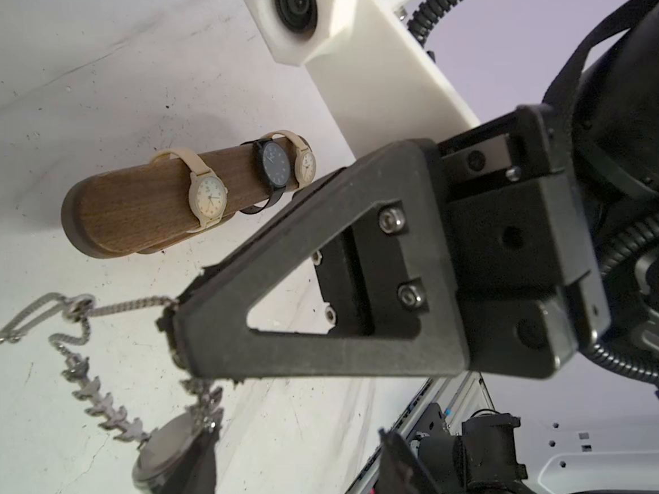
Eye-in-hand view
Question: Which way should the wrist camera pan, right or left, to push the watch at (208,200) out of the image soonest?
Answer: right

Question: If a spotlight crossed the photo starting at the right edge, would it light the watch at (208,200) before or after lighting the centre?
Answer: after

